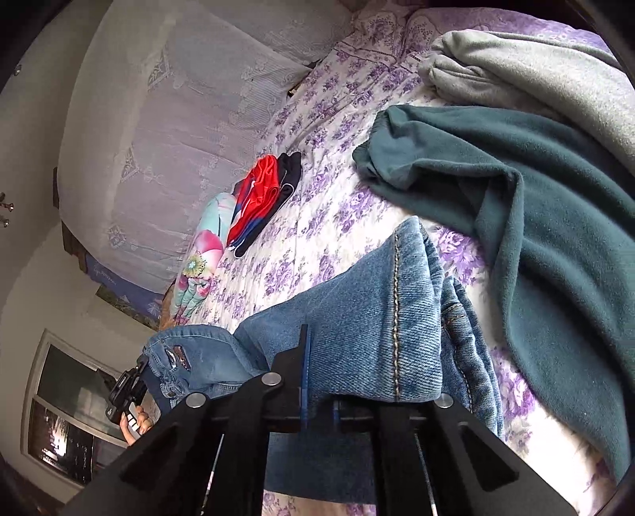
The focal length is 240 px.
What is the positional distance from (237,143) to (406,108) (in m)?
0.706

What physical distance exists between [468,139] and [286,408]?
0.225 metres

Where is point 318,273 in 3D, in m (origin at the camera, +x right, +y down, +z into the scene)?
(-0.001, 0.003, 0.282)

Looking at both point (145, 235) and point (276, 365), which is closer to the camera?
point (276, 365)

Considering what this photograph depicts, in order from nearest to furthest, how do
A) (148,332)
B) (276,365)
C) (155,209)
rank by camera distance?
(276,365)
(155,209)
(148,332)

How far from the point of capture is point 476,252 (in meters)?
0.130

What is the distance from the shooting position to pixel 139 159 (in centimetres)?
74.9

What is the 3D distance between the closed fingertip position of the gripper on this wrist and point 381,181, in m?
0.182

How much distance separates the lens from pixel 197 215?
996mm

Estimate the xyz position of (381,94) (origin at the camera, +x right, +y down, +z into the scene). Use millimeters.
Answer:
(125, -357, 389)

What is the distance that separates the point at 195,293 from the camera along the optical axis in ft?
2.436

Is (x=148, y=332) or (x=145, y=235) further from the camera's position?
(x=148, y=332)

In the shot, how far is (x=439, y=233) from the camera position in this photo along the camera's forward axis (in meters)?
0.159

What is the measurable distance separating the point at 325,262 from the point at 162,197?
0.988m

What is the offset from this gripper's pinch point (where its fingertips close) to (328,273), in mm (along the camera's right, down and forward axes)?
(9, -34, 135)

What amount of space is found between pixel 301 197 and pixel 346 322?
387 mm

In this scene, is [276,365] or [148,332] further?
[148,332]

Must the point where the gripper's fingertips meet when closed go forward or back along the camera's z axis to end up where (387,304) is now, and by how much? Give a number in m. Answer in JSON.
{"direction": "back", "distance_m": 0.043}

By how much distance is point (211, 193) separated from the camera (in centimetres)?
92.6

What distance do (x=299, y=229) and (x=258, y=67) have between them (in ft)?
1.919

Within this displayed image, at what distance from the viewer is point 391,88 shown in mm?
365

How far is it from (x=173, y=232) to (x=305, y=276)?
103.6 cm

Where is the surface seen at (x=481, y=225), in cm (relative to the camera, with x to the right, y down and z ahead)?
(9.8, -2.7, 12.2)

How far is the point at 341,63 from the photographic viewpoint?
489mm

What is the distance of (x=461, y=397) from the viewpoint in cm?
8.6

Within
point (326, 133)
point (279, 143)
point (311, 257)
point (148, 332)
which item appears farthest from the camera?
point (148, 332)

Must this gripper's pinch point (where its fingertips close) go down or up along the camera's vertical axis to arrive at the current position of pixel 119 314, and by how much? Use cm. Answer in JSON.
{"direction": "down", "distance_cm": 33.8}
